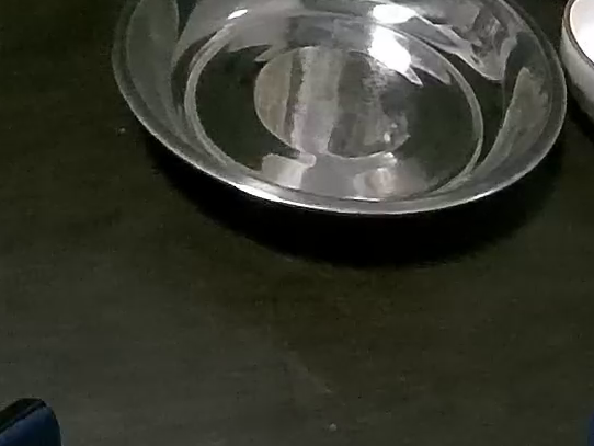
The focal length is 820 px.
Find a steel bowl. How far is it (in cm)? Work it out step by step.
Location: (323, 69)
Opposite edges: (117, 32), (563, 113)
Size in the image = √((563 - 117)² + (113 - 32)²) = 453 px
Actual size ≈ 16.3 cm
Distance from the camera = focal length × actual size / size in the image = 820 × 16.3 / 453 = 29.5 cm
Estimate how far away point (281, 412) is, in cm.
22.8
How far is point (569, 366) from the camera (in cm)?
24.9
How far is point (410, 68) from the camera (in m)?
0.324
